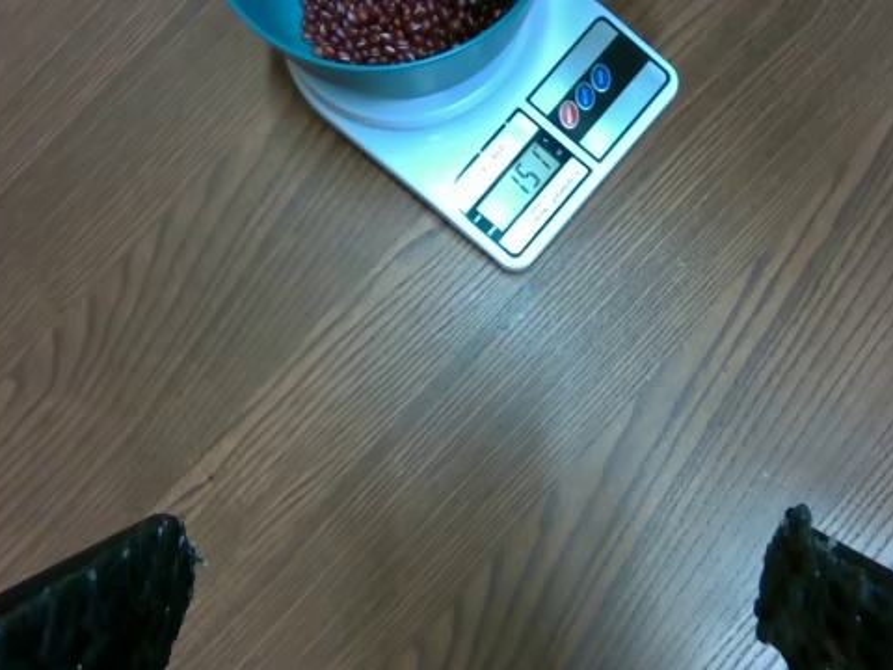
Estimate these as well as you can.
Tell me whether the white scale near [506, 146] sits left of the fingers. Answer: Nope
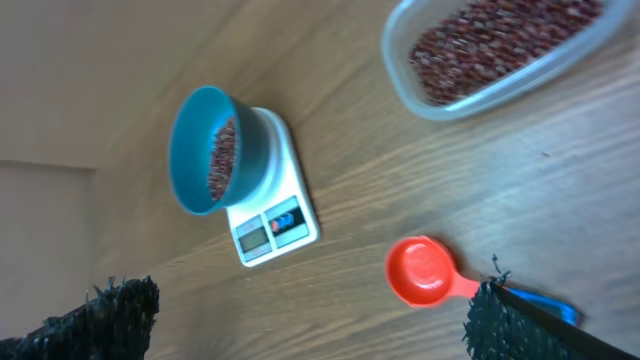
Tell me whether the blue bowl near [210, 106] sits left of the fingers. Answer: Yep
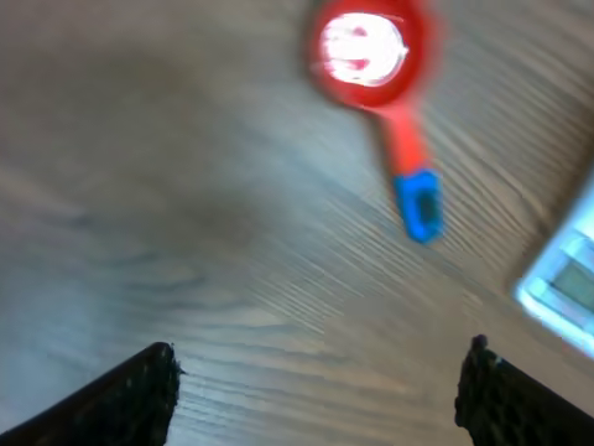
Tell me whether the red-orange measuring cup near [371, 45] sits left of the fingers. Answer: Nope
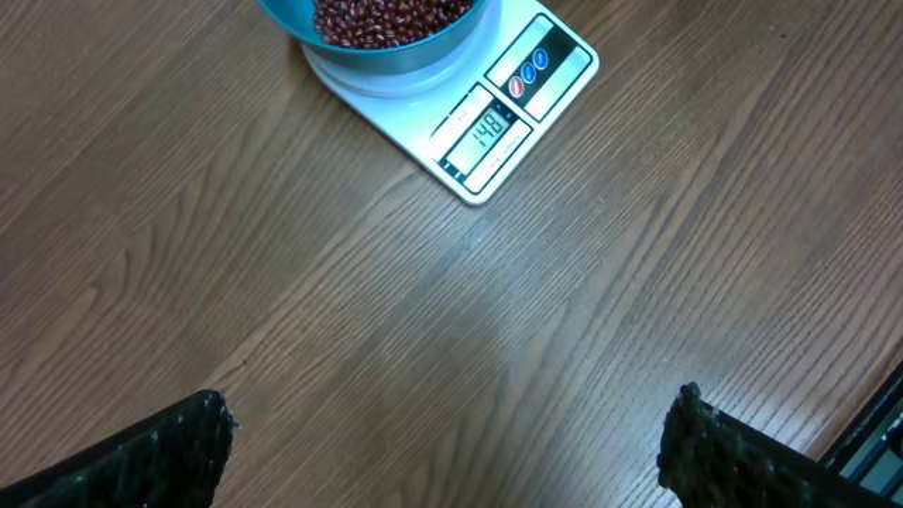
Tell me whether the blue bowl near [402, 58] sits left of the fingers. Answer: Yep
